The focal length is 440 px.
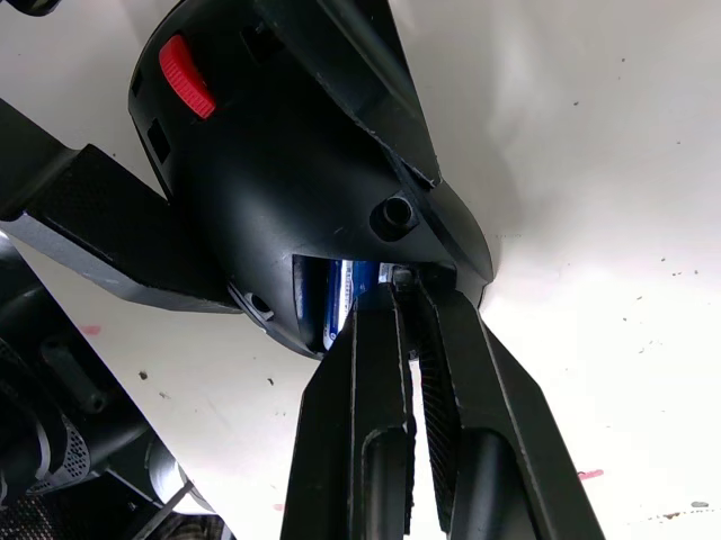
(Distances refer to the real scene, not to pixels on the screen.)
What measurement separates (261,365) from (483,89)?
3.94 inches

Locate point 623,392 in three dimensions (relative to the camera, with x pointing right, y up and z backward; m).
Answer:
(0.068, -0.032, -0.113)

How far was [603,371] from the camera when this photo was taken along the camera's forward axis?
113 millimetres

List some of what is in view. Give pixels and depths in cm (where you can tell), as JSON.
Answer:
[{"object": "battery", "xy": [339, 295], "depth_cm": 10.1}, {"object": "receiver", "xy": [389, 271]}]

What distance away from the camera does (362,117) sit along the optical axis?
0.228 feet

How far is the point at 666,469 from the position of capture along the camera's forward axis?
0.118 m

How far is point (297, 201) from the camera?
0.085m

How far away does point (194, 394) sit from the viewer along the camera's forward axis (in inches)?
6.00

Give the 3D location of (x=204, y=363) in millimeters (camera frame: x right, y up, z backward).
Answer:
(-51, -31, -146)

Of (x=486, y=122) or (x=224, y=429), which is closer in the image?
(x=486, y=122)

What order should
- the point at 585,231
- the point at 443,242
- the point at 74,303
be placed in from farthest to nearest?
the point at 74,303
the point at 585,231
the point at 443,242

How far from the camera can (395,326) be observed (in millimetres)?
81

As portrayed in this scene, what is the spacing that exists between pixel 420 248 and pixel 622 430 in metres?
0.083

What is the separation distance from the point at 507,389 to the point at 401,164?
41mm

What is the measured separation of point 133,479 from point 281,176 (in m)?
0.317

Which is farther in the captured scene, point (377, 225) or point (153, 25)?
point (153, 25)

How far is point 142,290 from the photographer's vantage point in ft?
0.292

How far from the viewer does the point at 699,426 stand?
11.2 centimetres
